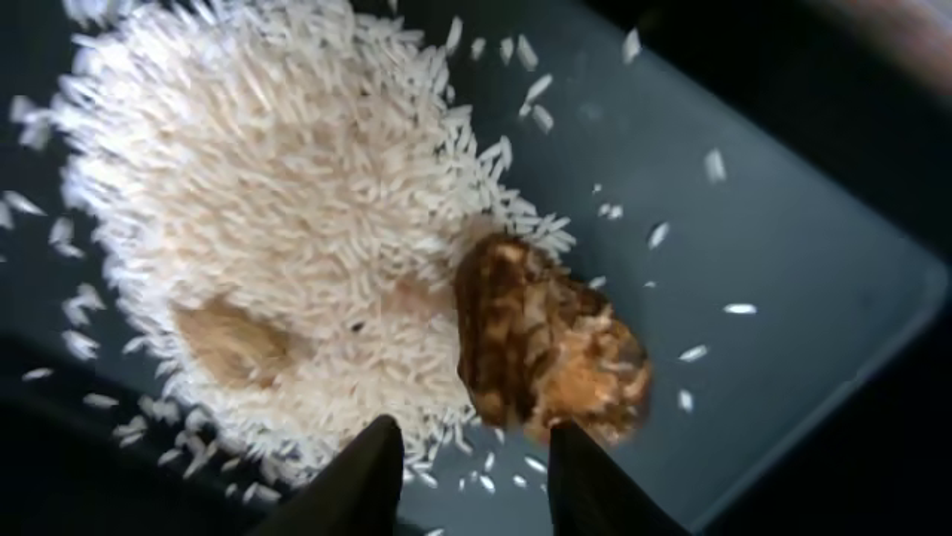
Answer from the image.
[INFO] approach-axis distance from the fingertips to the brown scrap located at (543,343): 7 mm
[INFO] approach-axis distance from the fingertips to the black tray located at (805,255): 33 mm
[INFO] horizontal and vertical fingertip correction for the brown scrap located at (543,343): right: 14 mm, up: 18 mm
[INFO] Up or down in image to aim the jaws at the black tray located at (805,255): up
